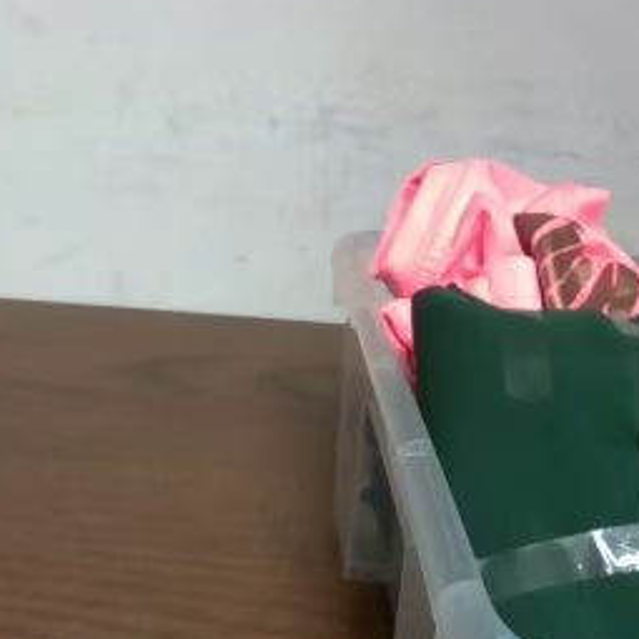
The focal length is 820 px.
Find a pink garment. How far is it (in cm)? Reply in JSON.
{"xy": [489, 231], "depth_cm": 32.2}
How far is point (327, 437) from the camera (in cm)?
48.5
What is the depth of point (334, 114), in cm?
54.9
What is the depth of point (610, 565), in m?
0.215
